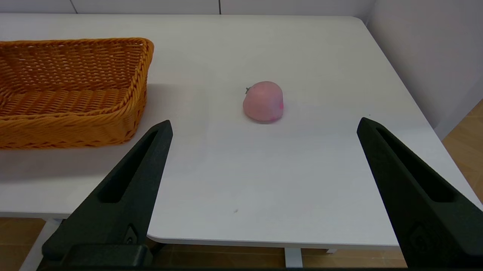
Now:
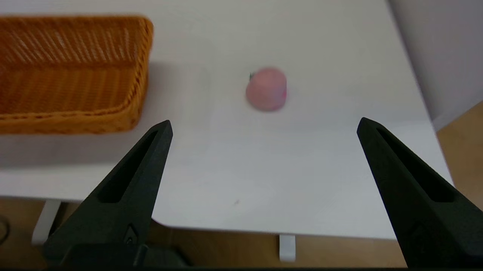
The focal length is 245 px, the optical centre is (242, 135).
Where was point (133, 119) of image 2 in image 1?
[129, 131]
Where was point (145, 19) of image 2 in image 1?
[146, 40]
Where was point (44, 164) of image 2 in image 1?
[30, 177]
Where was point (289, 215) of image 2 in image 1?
[294, 223]
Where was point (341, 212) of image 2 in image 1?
[351, 219]
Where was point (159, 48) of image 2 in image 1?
[159, 72]
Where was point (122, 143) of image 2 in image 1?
[115, 155]
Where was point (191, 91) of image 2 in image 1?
[188, 106]
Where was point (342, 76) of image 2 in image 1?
[337, 90]
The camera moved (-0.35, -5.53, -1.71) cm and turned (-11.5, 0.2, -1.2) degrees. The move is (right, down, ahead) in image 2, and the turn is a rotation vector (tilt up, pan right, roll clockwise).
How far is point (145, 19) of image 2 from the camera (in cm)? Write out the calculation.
In image 1: (146, 40)
Lens distortion: small
Without the rotation = (146, 40) rotated by (11.5, -0.2, 1.2) degrees = (137, -25)
Disparity in y = -25 - 19 = -44 px
Pixels from centre = -25 - 135 = -160 px
Depth = (focal length · move down - pixels from centre · move ahead) / disparity = (245 · (-5.53) - (-160) · (-1.71)) / (-44) = (-1354.85 - 273.6) / (-44) = -1628.45 / (-44) = 37.0 cm
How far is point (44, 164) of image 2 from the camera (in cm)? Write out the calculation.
In image 1: (30, 177)
Lens distortion: small
Without the rotation = (30, 177) rotated by (11.5, -0.2, 1.2) degrees = (31, 123)
Disparity in y = 123 - 164 = -41 px
Pixels from centre = 123 - 135 = -12 px
Depth = (focal length · move down - pixels from centre · move ahead) / disparity = (245 · (-5.53) - (-12) · (-1.71)) / (-41) = (-1354.85 - 20.52) / (-41) = -1375.37 / (-41) = 33.5 cm
